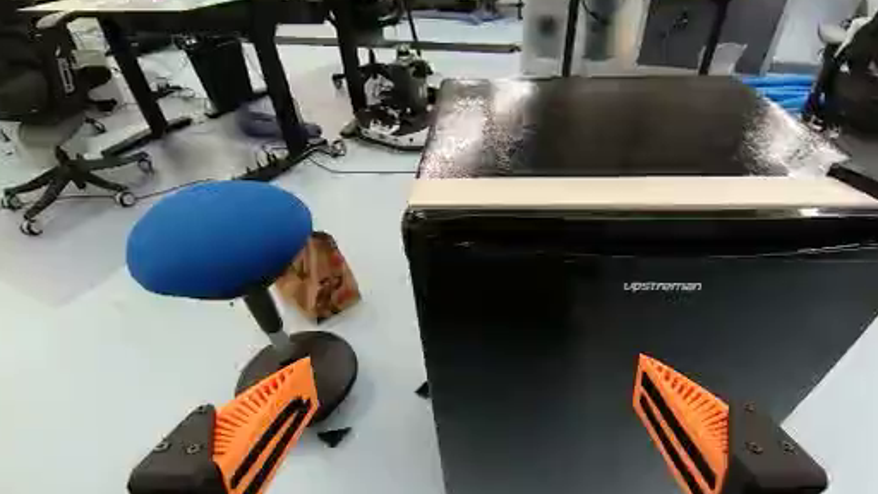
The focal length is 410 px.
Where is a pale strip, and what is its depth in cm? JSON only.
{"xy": [642, 194], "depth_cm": 37.6}
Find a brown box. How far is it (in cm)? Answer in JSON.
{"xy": [319, 278], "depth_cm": 125.0}
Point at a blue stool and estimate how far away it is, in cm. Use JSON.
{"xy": [220, 239], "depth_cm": 68.5}
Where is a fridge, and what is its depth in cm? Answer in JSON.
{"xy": [566, 304], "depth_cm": 39.5}
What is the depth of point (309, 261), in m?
1.222
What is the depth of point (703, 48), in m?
2.686
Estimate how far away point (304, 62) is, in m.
3.754
